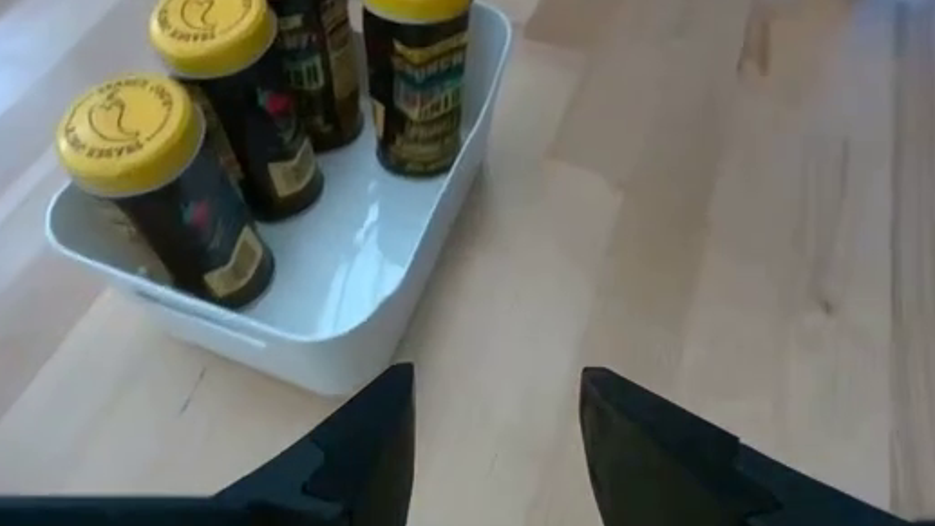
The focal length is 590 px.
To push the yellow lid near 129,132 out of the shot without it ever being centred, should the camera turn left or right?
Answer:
right
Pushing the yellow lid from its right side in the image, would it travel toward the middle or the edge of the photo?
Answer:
the edge
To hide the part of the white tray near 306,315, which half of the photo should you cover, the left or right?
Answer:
left
